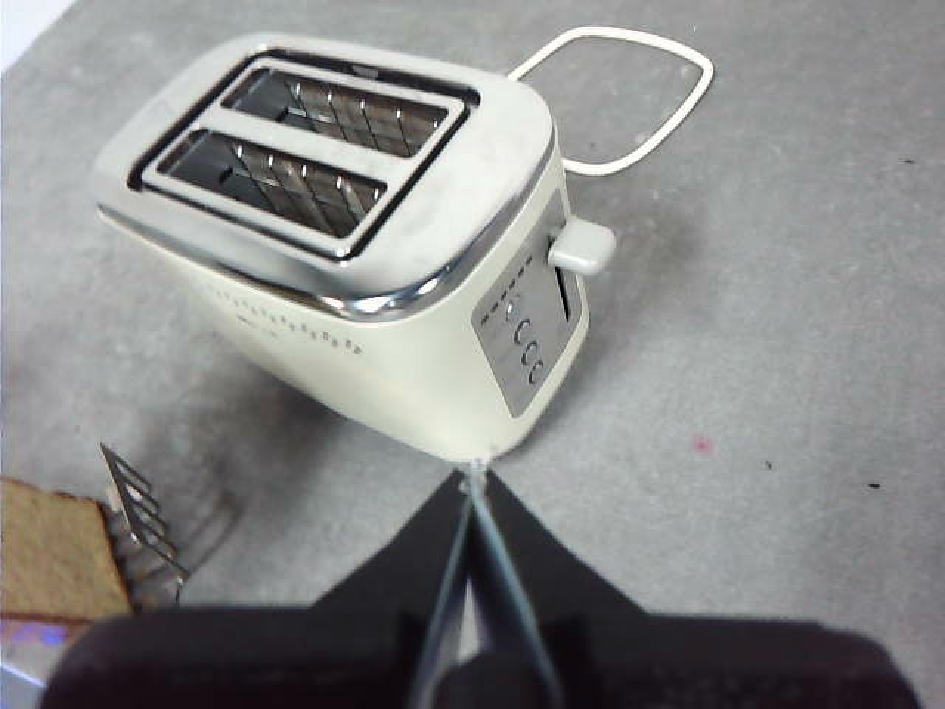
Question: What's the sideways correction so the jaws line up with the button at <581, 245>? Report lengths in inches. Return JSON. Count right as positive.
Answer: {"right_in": 1.9}

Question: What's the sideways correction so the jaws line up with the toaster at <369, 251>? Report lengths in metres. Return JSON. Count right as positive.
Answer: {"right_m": -0.049}

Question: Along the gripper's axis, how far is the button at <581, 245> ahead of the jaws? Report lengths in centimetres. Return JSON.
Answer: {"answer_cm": 20.2}

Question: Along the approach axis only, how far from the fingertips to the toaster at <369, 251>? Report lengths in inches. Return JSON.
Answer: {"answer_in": 6.7}

